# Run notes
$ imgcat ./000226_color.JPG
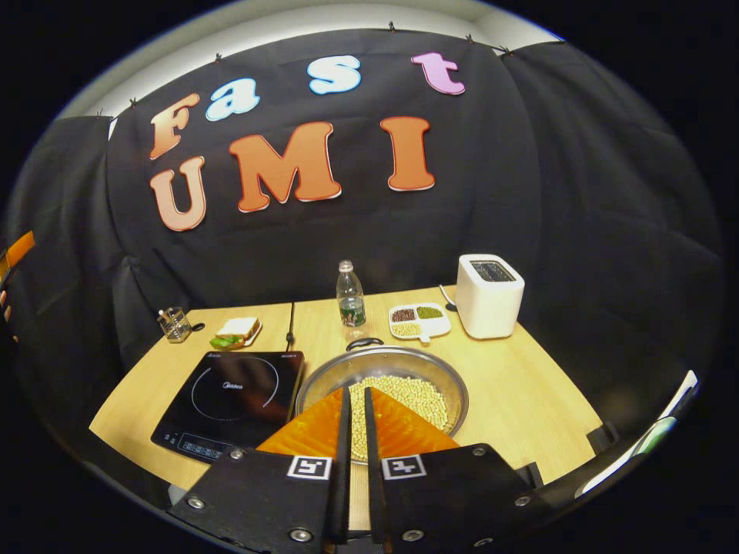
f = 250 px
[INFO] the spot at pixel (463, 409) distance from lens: 29.7 cm
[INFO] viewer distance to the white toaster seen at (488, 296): 48.6 cm
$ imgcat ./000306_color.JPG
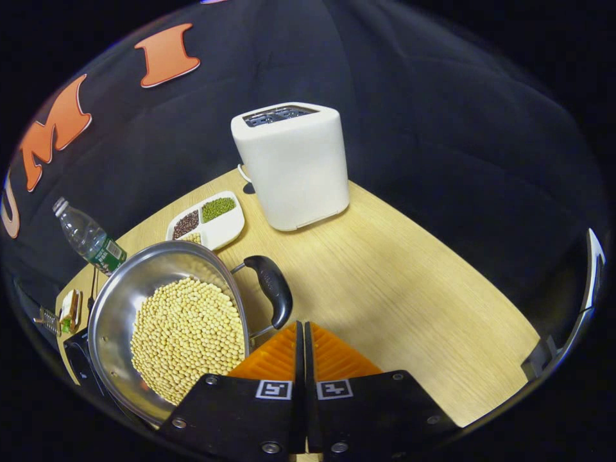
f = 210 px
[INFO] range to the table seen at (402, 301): 16.7 cm
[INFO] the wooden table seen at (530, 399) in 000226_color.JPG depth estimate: 32.4 cm
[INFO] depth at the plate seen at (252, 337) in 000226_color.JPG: 62.7 cm
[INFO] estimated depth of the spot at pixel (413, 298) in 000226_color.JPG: 81.2 cm
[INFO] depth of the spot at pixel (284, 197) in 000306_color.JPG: 22.4 cm
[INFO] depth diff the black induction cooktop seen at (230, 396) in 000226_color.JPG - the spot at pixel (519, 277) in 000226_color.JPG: -14.8 cm
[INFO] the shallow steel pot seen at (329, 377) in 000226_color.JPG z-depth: 41.5 cm
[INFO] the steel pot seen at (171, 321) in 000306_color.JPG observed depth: 18.7 cm
